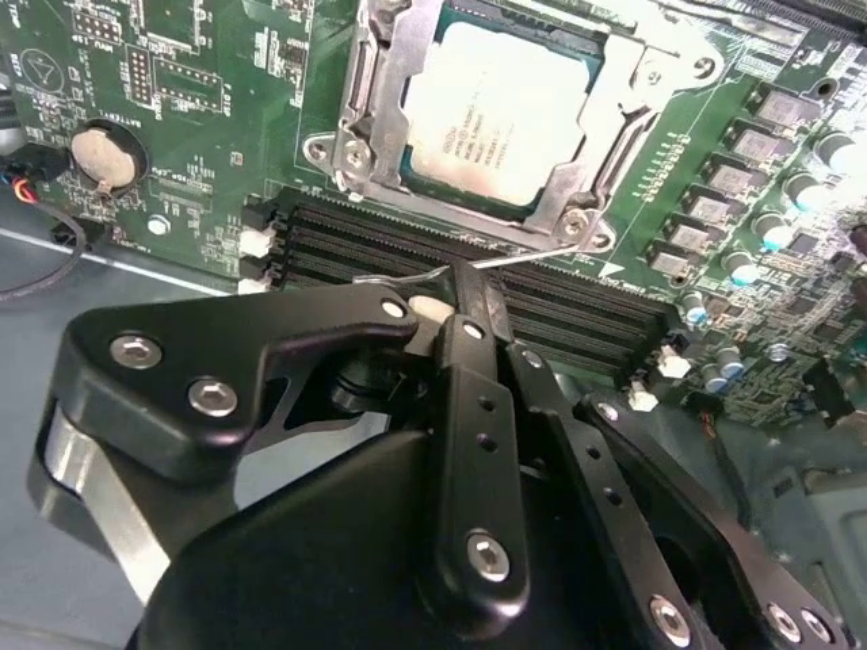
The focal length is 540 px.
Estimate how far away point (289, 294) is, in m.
0.10
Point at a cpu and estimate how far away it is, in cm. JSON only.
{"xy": [504, 114], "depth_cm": 14.6}
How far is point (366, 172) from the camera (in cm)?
16.5
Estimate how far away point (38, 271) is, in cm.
18.6
